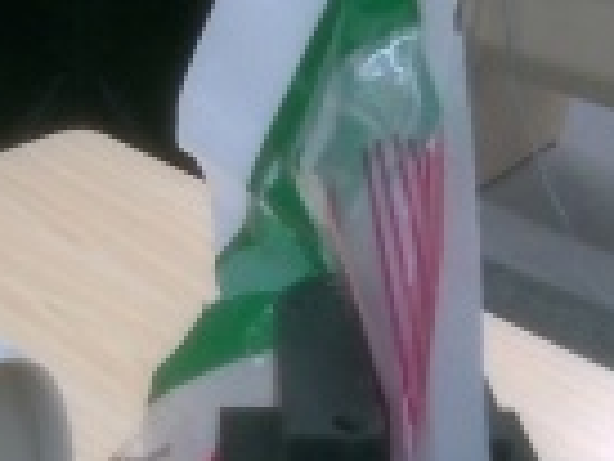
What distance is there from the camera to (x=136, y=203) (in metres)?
0.630

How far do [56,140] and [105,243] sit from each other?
145 mm

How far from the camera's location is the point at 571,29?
5.613 ft

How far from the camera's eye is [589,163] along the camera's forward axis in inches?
93.09

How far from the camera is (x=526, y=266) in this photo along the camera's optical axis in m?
1.925

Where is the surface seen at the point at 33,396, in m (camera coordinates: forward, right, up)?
(0.216, -0.062, -0.038)

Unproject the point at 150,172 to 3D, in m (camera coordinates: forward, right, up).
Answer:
(0.668, -0.108, 0.039)

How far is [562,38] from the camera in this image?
1.731 metres

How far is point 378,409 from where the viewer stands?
8.5 cm

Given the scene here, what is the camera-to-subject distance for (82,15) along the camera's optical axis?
48.83 inches

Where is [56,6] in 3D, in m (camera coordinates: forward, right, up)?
(1.192, -0.308, 0.273)

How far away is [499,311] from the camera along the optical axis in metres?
1.787

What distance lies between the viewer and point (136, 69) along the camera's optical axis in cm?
136.9
